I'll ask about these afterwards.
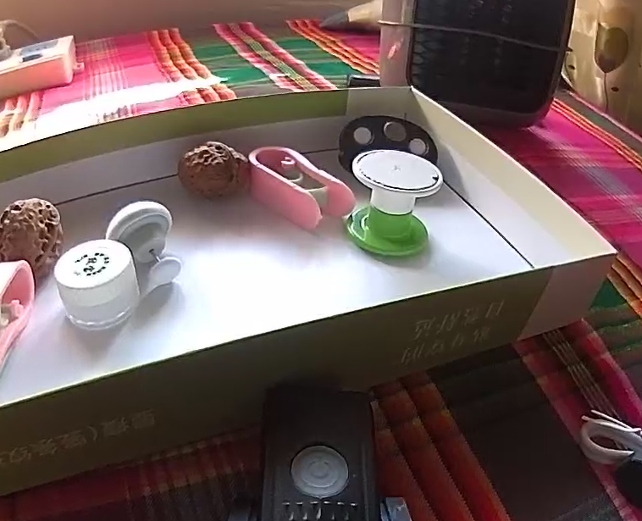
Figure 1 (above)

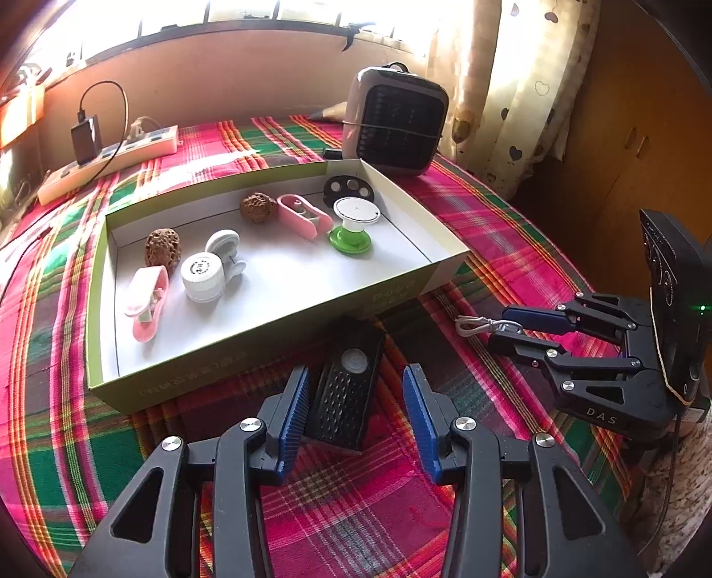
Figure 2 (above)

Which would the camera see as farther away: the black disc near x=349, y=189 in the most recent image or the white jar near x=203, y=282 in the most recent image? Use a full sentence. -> From the camera's viewpoint, the farther of the black disc near x=349, y=189 in the most recent image and the white jar near x=203, y=282 in the most recent image is the black disc.
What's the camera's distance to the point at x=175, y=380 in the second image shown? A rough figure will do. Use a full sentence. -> The distance from the camera to the point at x=175, y=380 in the second image shown comes out to 10 cm.
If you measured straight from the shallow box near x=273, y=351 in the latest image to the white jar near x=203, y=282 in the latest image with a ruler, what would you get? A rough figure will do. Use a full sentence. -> The distance of the shallow box near x=273, y=351 in the latest image from the white jar near x=203, y=282 in the latest image is about 6 cm.
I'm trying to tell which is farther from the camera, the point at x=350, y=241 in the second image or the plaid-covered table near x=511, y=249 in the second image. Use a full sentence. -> Comparing how far the point at x=350, y=241 in the second image and the plaid-covered table near x=511, y=249 in the second image are from the camera, the farther is the plaid-covered table near x=511, y=249 in the second image.
